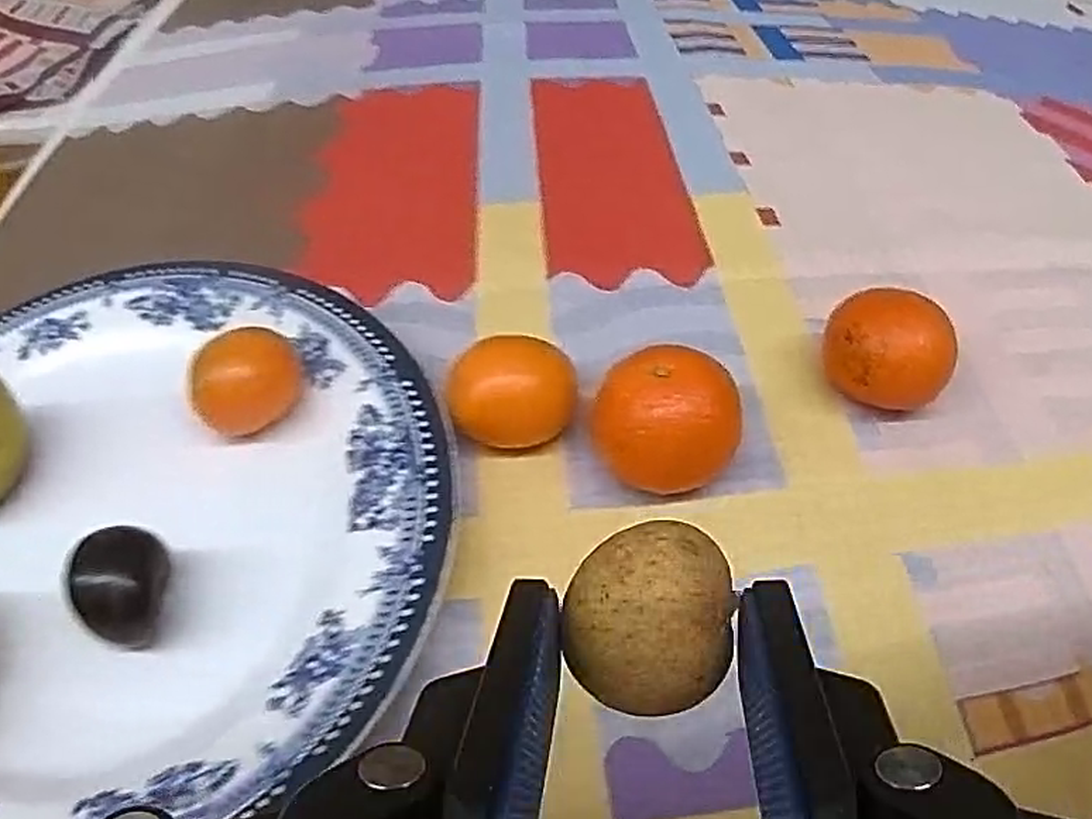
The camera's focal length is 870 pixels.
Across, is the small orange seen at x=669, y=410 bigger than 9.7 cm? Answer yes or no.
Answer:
No
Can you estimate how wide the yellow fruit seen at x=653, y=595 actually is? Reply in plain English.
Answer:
In reality, the yellow fruit seen at x=653, y=595 is 2.3 cm wide.
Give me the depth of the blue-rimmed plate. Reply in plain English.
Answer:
The range from the camera to the blue-rimmed plate is 21.1 cm.
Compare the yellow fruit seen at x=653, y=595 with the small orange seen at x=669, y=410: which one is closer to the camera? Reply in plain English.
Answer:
Between the yellow fruit seen at x=653, y=595 and the small orange seen at x=669, y=410, the one closer to the camera is the yellow fruit.
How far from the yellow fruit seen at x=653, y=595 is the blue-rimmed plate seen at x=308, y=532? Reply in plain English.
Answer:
The direct distance between the blue-rimmed plate seen at x=308, y=532 and the yellow fruit seen at x=653, y=595 works out to 13.3 cm.
